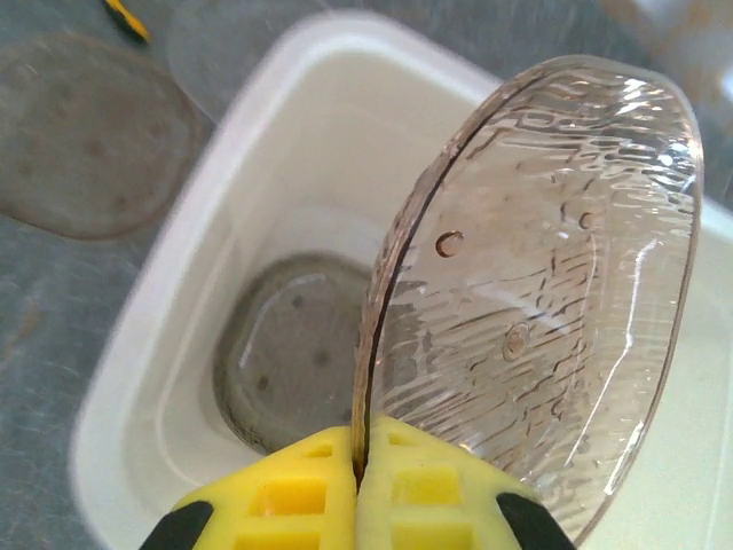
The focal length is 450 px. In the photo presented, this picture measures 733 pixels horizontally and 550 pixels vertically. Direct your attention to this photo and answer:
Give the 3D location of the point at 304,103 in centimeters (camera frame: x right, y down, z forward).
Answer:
(-2.7, -8.1, 21.2)

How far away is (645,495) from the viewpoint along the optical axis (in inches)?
10.89

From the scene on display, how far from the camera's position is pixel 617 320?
0.492 feet

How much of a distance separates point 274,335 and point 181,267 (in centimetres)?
17.2

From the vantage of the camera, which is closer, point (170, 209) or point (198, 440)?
point (198, 440)

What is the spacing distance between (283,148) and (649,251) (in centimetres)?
16.6

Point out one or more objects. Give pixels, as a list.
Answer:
- clear plate [538,309]

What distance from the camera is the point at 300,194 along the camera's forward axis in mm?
348

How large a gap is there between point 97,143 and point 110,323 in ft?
0.436

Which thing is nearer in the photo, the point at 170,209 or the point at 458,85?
the point at 458,85

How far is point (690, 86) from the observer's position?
1.662ft

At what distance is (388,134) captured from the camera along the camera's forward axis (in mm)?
253

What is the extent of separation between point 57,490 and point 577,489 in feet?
1.005

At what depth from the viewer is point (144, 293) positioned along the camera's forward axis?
0.508 ft

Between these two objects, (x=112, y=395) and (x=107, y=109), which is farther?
(x=107, y=109)

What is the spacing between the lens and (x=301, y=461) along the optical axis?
7.3 cm

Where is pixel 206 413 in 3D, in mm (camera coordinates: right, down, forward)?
(-99, 88, 288)

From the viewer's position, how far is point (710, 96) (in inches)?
20.21
